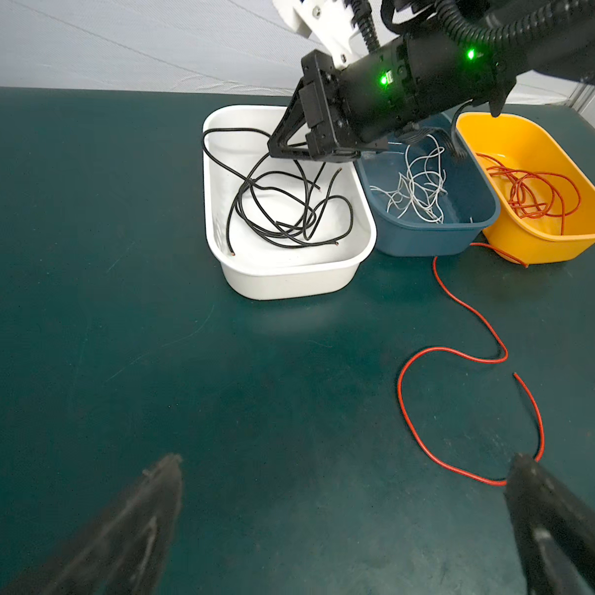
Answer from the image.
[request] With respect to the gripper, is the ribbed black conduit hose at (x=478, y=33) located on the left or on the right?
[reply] Right.
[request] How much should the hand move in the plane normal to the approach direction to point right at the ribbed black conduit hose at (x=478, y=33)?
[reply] Right: 8.3 cm; up: 12.4 cm.
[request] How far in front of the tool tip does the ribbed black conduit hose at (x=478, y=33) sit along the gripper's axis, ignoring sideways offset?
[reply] 17.1 cm.
